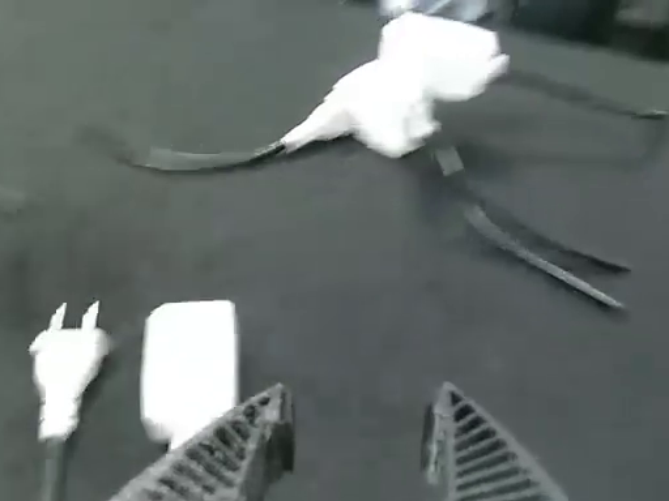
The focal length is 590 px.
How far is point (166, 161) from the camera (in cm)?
30.4
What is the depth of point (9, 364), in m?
0.230
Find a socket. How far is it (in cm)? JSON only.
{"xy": [190, 365], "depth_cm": 21.0}
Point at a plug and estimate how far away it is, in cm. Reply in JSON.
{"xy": [64, 365], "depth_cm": 22.4}
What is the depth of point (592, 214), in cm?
27.9
